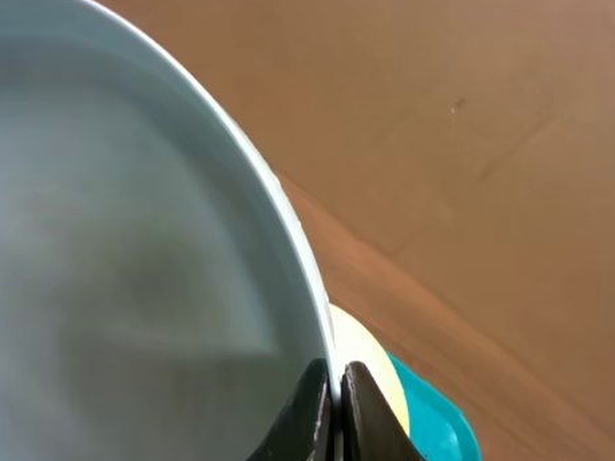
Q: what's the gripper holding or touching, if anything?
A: the rim of a big, pale grey round dish
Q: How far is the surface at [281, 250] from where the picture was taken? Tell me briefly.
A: About 3.9 in.
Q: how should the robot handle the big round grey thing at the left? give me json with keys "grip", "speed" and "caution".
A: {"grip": "pinch the rim firmly but gently", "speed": "slow", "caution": "keep it from tilting or bumping the things behind it"}
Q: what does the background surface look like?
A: it's a plain brown surface with a few faint marks on it.
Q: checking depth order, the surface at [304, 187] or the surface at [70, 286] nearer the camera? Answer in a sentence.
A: I'd say the surface at [70, 286].
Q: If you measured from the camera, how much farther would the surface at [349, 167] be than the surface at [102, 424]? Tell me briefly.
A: Close to 18.9 in.
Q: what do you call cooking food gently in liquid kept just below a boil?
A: simmering
